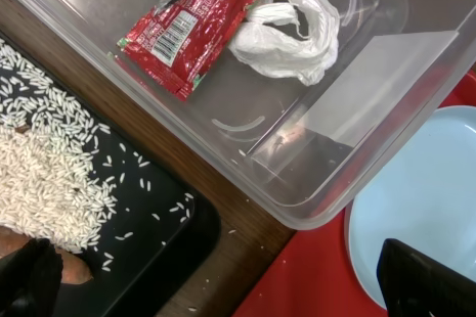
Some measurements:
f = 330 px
Robot, is the red tray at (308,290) under 0.099 meters from your finger tips? True or false? False.
hmm, the pale blue plate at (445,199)... left of my hand or right? right
What's the approach-axis offset to the pale blue plate from the fingertips, in m? Number only. 0.174
